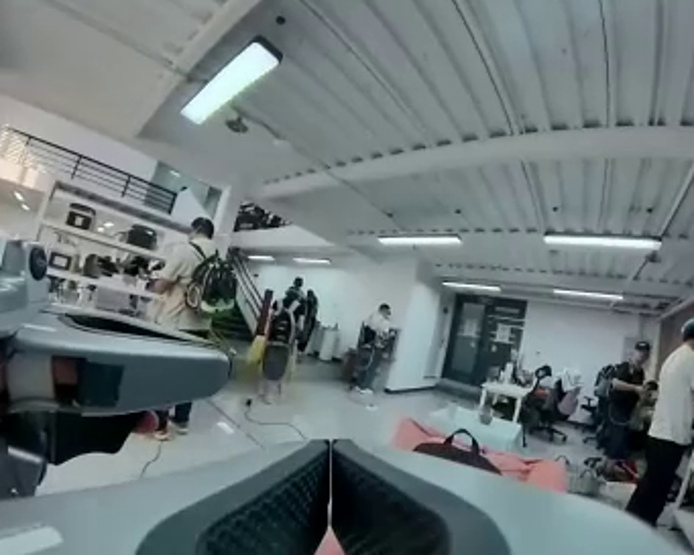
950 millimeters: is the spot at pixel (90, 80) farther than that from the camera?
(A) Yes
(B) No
(A) Yes
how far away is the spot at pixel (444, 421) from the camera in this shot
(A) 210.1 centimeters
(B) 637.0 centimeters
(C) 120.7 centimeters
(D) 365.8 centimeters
(A) 210.1 centimeters
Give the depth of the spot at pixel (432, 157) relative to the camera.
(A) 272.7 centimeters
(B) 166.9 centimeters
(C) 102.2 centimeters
(A) 272.7 centimeters
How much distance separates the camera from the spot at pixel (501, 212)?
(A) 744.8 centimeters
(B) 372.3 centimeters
(B) 372.3 centimeters
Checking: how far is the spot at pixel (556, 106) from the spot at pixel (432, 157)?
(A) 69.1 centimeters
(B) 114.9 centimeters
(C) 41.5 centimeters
(B) 114.9 centimeters
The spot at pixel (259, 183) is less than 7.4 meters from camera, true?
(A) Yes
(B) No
(A) Yes
